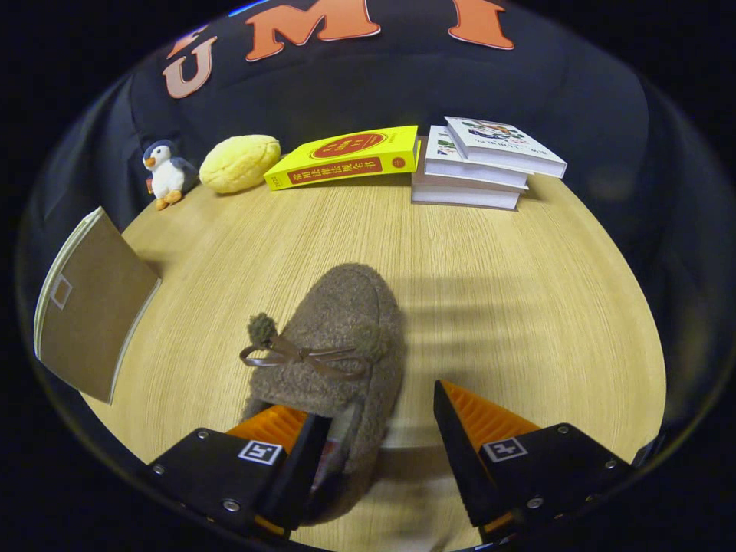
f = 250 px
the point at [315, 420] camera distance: 9.9 cm
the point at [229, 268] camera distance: 29.6 cm
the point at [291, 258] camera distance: 29.0 cm
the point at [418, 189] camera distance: 32.0 cm
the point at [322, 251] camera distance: 29.2 cm
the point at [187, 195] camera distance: 51.0 cm
